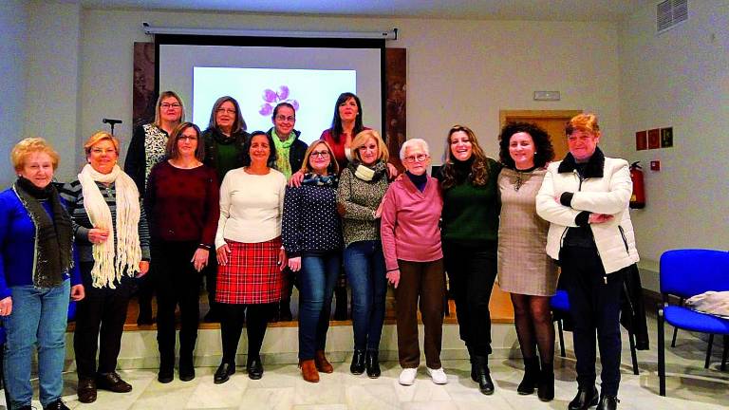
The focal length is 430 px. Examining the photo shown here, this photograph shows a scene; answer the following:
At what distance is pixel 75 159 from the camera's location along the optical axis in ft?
15.7

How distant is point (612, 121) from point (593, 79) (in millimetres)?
572

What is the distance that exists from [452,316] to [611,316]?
1.19 metres

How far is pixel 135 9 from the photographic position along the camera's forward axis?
4906 millimetres

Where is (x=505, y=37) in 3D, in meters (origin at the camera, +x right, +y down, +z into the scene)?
(1.73, -2.06, 5.33)

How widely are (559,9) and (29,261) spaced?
5.45 m

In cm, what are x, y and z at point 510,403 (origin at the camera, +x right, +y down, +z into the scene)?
(78, 106, 232)

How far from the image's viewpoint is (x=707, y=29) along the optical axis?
4074 millimetres

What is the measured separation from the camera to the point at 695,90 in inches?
166

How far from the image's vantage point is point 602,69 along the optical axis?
17.7ft

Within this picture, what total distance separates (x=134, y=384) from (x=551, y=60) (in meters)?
5.42

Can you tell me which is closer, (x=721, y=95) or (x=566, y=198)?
(x=566, y=198)

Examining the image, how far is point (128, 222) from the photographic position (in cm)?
238

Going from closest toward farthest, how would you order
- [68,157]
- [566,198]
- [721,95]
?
[566,198] < [721,95] < [68,157]

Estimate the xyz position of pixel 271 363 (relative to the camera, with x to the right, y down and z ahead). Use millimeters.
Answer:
(-629, 1069, 2920)

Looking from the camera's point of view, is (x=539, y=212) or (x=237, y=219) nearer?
(x=539, y=212)

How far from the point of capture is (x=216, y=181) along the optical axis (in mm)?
2607

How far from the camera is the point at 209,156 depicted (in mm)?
2752

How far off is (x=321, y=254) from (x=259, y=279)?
1.28 ft

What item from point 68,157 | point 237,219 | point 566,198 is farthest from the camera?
point 68,157

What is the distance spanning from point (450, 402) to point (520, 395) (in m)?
0.41

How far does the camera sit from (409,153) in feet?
8.21

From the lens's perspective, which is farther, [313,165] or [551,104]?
[551,104]
